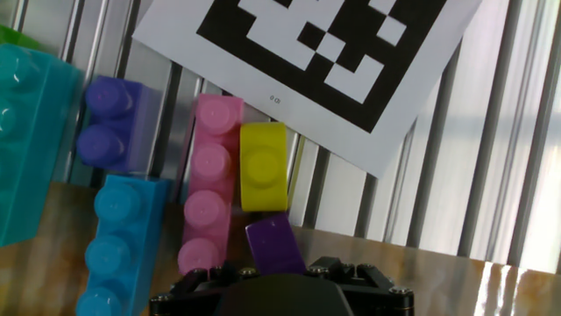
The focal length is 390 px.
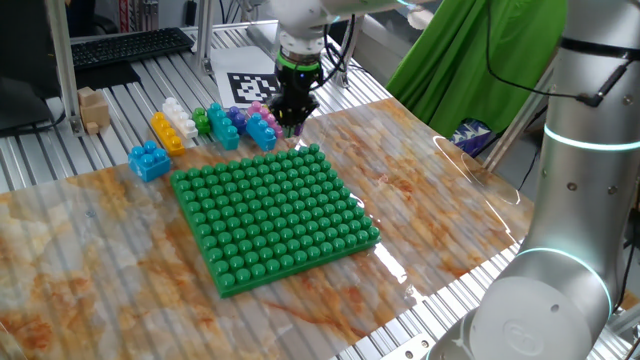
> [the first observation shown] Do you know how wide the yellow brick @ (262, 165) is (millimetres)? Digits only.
30
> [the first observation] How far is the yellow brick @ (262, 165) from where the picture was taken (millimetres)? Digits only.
244
